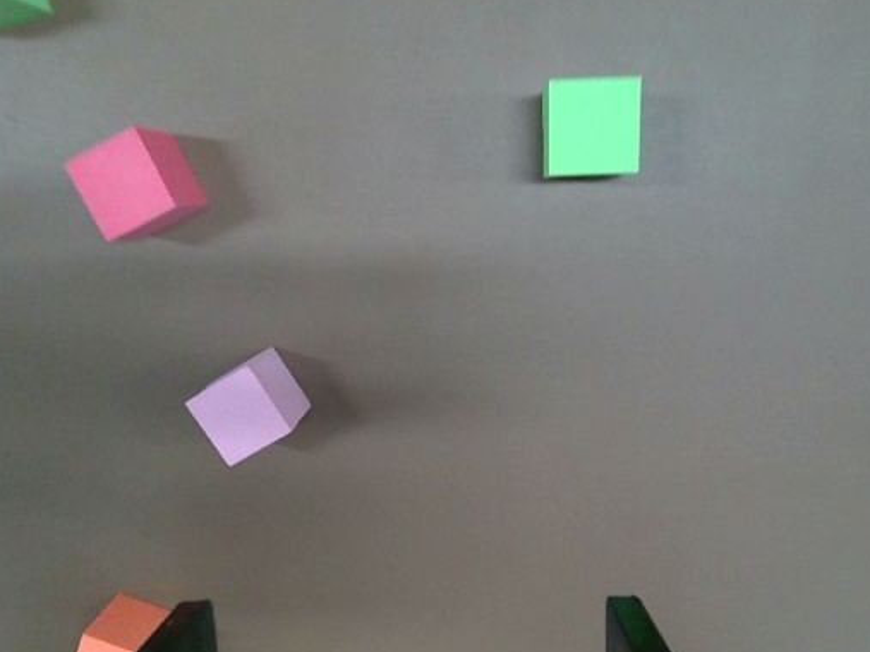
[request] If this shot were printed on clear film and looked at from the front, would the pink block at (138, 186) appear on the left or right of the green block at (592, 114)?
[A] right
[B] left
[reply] B
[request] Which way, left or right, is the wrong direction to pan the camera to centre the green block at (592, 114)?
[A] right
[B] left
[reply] B
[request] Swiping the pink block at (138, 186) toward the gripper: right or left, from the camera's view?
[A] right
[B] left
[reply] A
